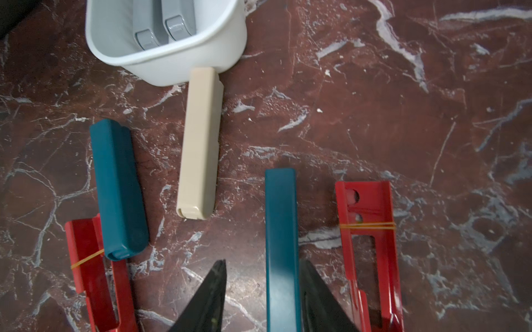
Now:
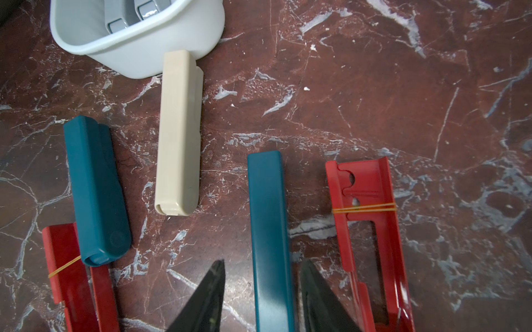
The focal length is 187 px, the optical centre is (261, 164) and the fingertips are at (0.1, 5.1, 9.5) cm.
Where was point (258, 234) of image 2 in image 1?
[272, 241]
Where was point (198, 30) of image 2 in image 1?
[224, 49]
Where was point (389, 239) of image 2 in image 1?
[386, 253]
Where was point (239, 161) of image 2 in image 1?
[254, 172]
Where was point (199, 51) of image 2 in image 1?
[222, 67]
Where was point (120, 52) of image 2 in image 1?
[150, 65]
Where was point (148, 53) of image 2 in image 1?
[176, 67]
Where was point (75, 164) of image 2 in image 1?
[101, 165]
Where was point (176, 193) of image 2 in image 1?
[198, 200]
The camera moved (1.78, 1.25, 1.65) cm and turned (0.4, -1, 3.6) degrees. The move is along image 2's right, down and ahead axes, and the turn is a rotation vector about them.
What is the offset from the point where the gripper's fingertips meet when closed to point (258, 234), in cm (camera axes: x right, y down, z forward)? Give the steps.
Match in image 1: (272, 241)
Lens distortion: small
With the camera's turn undone = (272, 241) rotated by (-0.4, 1, -3.6) degrees = (280, 242)
Disparity in x = 280 - 258 = 22 px
Pixels from centre = 280 - 261 = 19 px
Depth = (focal length · move right - pixels from centre · move ahead) / disparity = (187 · 1.78 - 19 · 1.65) / 22 = (332.86 - 31.35) / 22 = 301.51 / 22 = 13.7 cm
Right of the camera ≈ -0.2 cm
Down from the camera ≈ 4.8 cm
From the fingertips = (right, down, depth) - fingertips = (-0.2, 4.8, 13.7) - (0.1, 5.1, 9.5) = (-0.3, -0.3, 4.2) cm
Would the fingertips close on that exact spot? no
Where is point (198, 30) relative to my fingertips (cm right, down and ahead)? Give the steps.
Match in image 1: (224, 49)
Lens distortion: small
With the camera's turn undone = (224, 49) rotated by (-0.4, 1, -3.6) degrees = (220, 54)
Disparity in y = 54 - 30 = 24 px
Pixels from centre = 54 - 164 = -110 px
Depth = (focal length · move down - pixels from centre · move ahead) / disparity = (187 · 1.25 - (-110) · 1.65) / 24 = (233.75 - (-181.5)) / 24 = 415.25 / 24 = 17.3 cm
Right of the camera ≈ -5.9 cm
Down from the camera ≈ -11.6 cm
From the fingertips = (right, down, depth) - fingertips = (-5.9, -11.6, 17.3) - (0.1, 5.1, 9.5) = (-6.0, -16.7, 7.8) cm
Would the fingertips close on that exact spot? no
